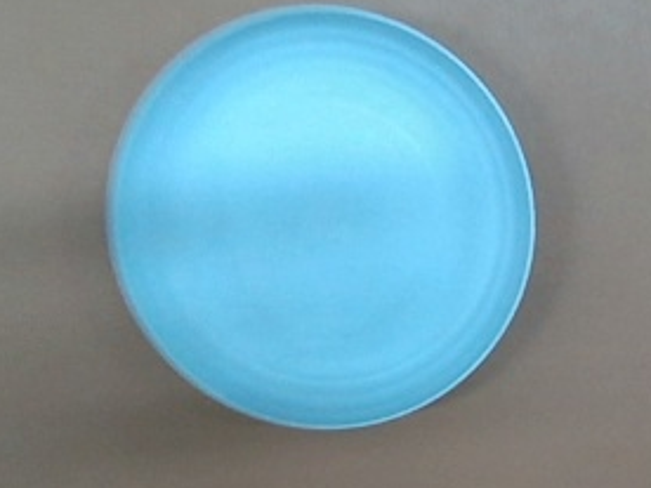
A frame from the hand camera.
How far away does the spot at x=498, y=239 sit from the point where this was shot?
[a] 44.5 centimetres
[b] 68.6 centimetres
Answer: [a] 44.5 centimetres
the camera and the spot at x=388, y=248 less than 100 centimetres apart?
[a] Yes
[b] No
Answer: [a] Yes
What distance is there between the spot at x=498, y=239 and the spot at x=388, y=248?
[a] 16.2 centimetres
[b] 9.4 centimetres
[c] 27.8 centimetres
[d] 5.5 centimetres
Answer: [d] 5.5 centimetres
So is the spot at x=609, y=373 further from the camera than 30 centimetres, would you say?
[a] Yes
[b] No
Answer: [a] Yes
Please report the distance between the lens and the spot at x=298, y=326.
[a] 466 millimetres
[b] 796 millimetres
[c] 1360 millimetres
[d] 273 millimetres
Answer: [a] 466 millimetres
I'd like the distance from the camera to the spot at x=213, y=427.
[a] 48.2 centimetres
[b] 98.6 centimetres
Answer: [a] 48.2 centimetres
